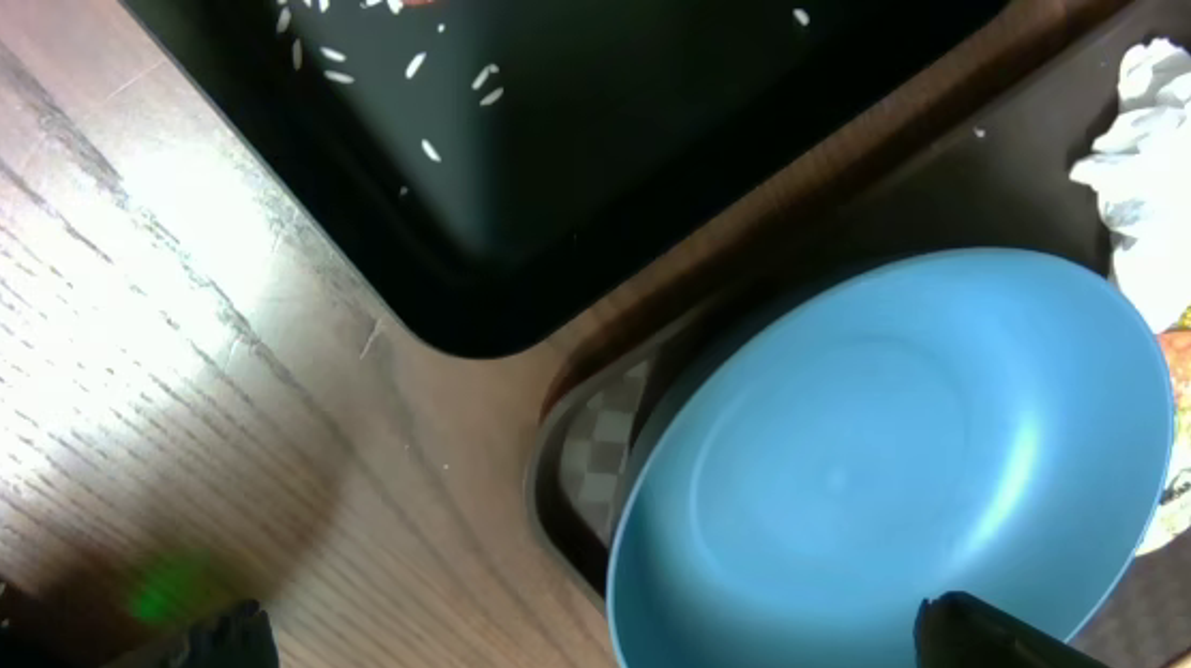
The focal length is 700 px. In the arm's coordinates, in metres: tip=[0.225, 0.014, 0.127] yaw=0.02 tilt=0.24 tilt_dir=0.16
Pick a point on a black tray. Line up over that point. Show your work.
Black tray: at (669, 95)
Spot straight below the gripper: (498, 359)
Gap right in the picture ≈ 0.056 m
Gap up in the picture ≈ 0.065 m
Picture right, in the arm's axes = (cos(yaw), sin(yaw)) = (cos(0.02), sin(0.02)) = (1.000, 0.020)
Picture up, in the arm's axes = (-sin(yaw), cos(yaw)) = (-0.020, 1.000)
Move = gap right * picture right + gap up * picture up = 0.056 * (1.000, 0.020) + 0.065 * (-0.020, 1.000) = (0.055, 0.066) m
Target = tip + move = (0.225, 0.014) + (0.055, 0.066) = (0.280, 0.080) m
Length of the move = sqrt(0.055^2 + 0.066^2) = 0.086 m
Lined up already (within 0.02 m)? 0.086 >= 0.02, so no
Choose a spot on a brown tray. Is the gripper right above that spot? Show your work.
Brown tray: at (984, 191)
Spot straight below the gripper: (498, 359)
Gap right in the picture ≈ 0.170 m
Gap up in the picture ≈ 0.036 m
Picture right, in the arm's axes = (cos(yaw), sin(yaw)) = (cos(0.02), sin(0.02)) = (1.000, 0.020)
Picture up, in the arm's axes = (-sin(yaw), cos(yaw)) = (-0.020, 1.000)
Move = gap right * picture right + gap up * picture up = 0.170 * (1.000, 0.020) + 0.036 * (-0.020, 1.000) = (0.169, 0.039) m
Target = tip + move = (0.225, 0.014) + (0.169, 0.039) = (0.394, 0.053) m
Length of the move = sqrt(0.169^2 + 0.039^2) = 0.173 m
Lined up (within 0.02 m)? 0.173 >= 0.02, so no
